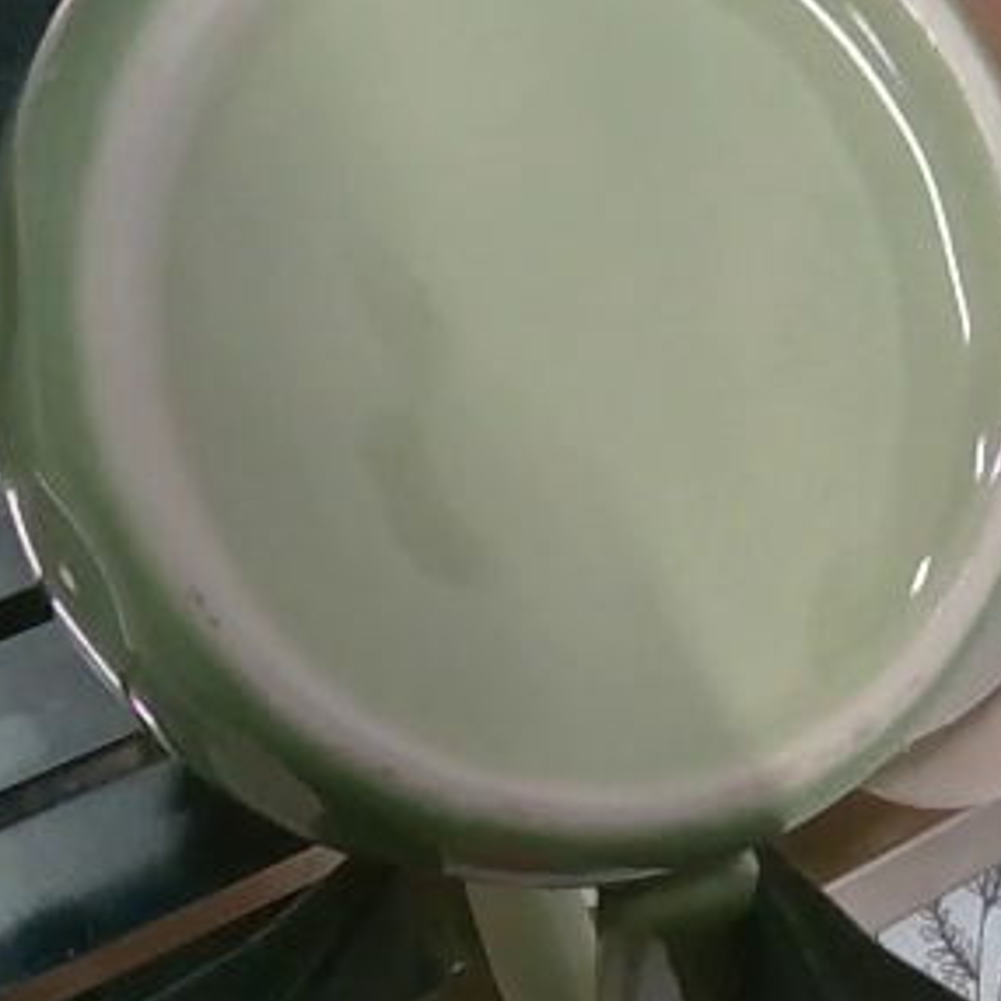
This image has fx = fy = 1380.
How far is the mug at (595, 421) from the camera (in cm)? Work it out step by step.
Real span ≈ 7.4 cm
Edge pixels: (36, 58), (955, 654)
Span in the image = √((955 - 36)² + (654 - 58)²) = 1095 px
Distance = focal length · real span / span in the image = 1380 · 7.4 / 1095 = 9.3 cm
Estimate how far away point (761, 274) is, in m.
0.096
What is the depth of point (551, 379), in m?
0.092
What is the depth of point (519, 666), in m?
0.092
